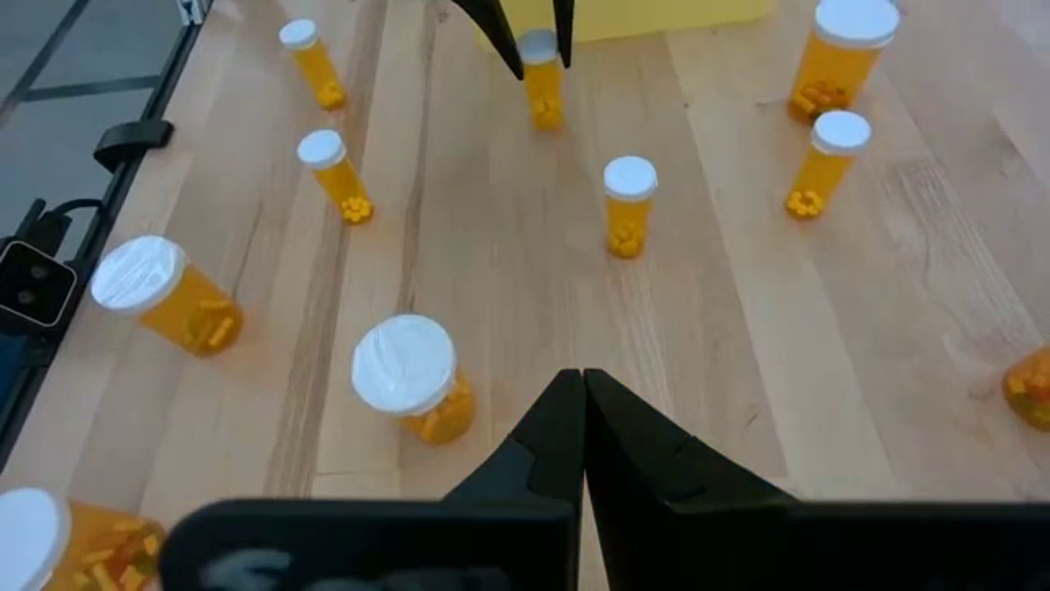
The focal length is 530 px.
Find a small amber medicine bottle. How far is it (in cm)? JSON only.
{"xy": [858, 32], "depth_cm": 29.6}
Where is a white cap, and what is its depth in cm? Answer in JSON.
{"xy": [136, 278], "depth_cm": 26.8}
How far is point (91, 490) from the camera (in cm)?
28.3
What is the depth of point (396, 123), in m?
0.400
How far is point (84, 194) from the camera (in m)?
0.399
